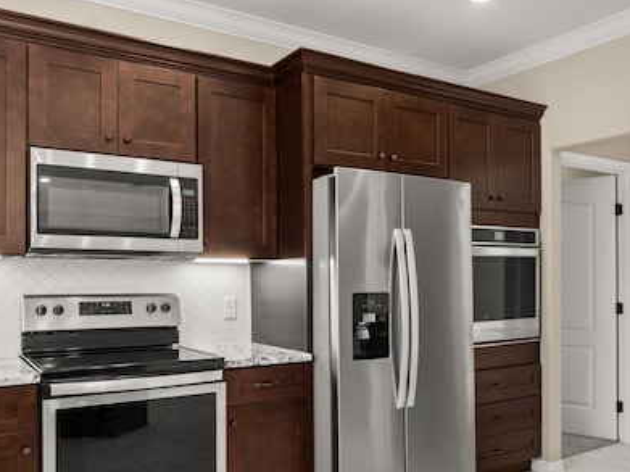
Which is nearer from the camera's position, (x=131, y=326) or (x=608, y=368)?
(x=131, y=326)

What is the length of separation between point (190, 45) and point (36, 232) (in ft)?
4.97

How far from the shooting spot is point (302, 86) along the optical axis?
3371 mm

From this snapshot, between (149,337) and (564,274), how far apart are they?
3.87 m

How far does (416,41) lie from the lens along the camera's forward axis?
433 cm

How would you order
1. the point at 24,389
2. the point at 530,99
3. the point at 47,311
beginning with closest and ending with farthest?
the point at 24,389 < the point at 47,311 < the point at 530,99

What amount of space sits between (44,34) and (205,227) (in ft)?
3.83

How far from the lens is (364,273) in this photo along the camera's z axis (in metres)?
3.25

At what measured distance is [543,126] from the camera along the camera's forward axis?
446 centimetres

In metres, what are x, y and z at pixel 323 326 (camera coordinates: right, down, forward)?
(0.04, 0.46, 3.22)

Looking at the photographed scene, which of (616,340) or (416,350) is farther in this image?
(616,340)

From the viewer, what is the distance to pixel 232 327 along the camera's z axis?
146 inches

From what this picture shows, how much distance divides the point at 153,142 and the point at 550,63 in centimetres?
281

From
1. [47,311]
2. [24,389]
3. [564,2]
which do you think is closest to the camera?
[24,389]

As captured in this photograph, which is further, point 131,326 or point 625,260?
point 625,260

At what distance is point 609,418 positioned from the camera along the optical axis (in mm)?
5267

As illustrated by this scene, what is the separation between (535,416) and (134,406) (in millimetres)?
2832

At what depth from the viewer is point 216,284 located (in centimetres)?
365

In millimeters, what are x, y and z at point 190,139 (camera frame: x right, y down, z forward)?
(-641, -496, 3291)

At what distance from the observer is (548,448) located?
4.28m

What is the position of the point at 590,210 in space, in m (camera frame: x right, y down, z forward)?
(2.37, -0.22, 5.54)

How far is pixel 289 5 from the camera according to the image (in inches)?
147

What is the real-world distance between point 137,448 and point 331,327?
1077 millimetres
